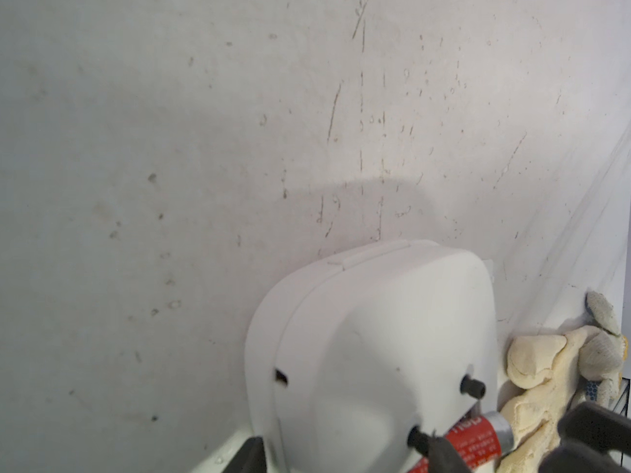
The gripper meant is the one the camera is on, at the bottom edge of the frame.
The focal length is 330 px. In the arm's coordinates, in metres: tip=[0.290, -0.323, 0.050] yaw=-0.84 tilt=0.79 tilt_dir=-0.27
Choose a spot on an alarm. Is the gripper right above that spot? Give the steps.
Alarm: pixel (370, 337)
Spot straight below the gripper: (350, 456)
Gap right in the image ≈ 0.000 m
Gap up in the image ≈ 0.034 m
Image right, in the arm's axes = (cos(yaw), sin(yaw)) = (cos(-0.84), sin(-0.84)) = (0.667, -0.745)
Image up, in the arm's axes = (-sin(yaw), cos(yaw)) = (0.745, 0.667)
Move = gap right * image right + gap up * image up = 0.000 * (0.667, -0.745) + 0.034 * (0.745, 0.667) = (0.025, 0.023) m
Goal = tip + move = (0.290, -0.323) + (0.025, 0.023) = (0.315, -0.300) m
Length of the move = sqrt(0.025^2 + 0.023^2) = 0.034 m
Lined up (within 0.02 m)? 0.034 >= 0.02, so no
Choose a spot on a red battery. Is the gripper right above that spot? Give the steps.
Red battery: pixel (470, 439)
Spot straight below the gripper: (350, 456)
Gap right in the image ≈ 0.046 m
Gap up in the image ≈ -0.007 m (as if seen from straight overhead; perspective puts the point's pixel above the landing spot)
Image right, in the arm's axes = (cos(yaw), sin(yaw)) = (cos(-0.84), sin(-0.84)) = (0.667, -0.745)
Image up, in the arm's axes = (-sin(yaw), cos(yaw)) = (0.745, 0.667)
Move = gap right * image right + gap up * image up = 0.046 * (0.667, -0.745) + (-0.007) * (0.745, 0.667) = (0.025, -0.039) m
Goal = tip + move = (0.290, -0.323) + (0.025, -0.039) = (0.315, -0.362) m
Length of the move = sqrt(0.025^2 + (-0.039)^2) = 0.046 m
Lined up (within 0.02 m)? 0.046 >= 0.02, so no
